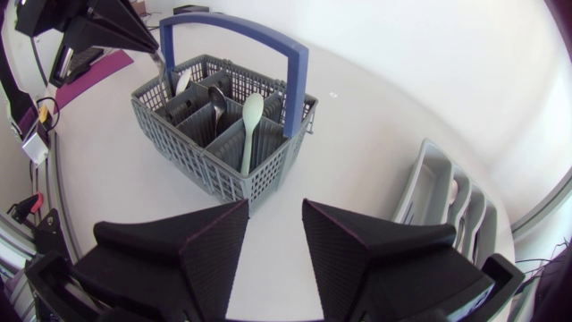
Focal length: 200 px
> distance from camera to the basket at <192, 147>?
around 184 millimetres
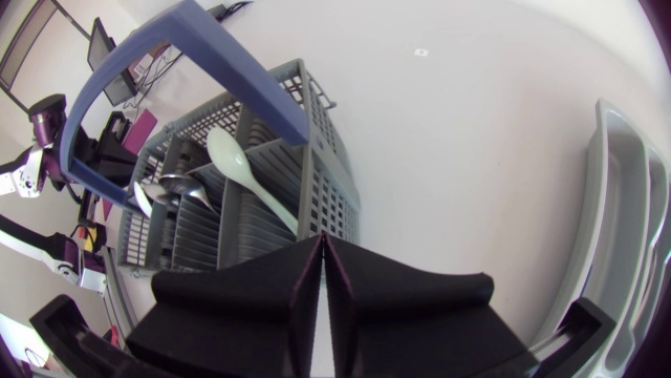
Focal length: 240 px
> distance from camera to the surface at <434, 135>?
around 223 millimetres
